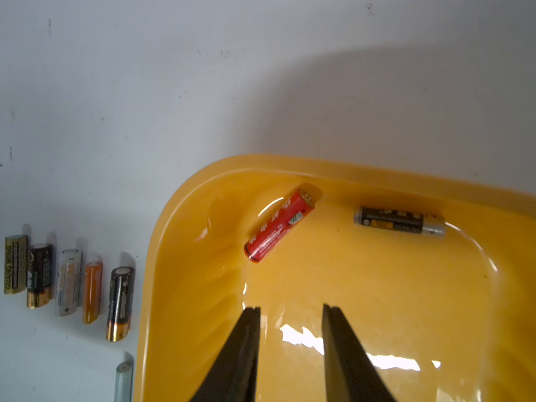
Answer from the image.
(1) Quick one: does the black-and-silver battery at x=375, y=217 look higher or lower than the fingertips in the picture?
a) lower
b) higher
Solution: b
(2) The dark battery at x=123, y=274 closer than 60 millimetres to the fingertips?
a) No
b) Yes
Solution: a
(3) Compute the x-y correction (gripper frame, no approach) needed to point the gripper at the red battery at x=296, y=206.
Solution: Right 4 millimetres, up 14 millimetres.
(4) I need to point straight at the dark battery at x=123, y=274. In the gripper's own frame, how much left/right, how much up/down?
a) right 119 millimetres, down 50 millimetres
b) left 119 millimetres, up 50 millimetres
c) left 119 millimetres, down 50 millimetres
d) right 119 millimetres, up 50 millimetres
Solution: c
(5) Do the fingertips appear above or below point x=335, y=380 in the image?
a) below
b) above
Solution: b
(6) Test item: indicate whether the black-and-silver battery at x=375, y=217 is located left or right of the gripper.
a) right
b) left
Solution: a
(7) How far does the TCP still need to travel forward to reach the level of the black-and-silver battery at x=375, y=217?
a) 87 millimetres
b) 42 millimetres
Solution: b
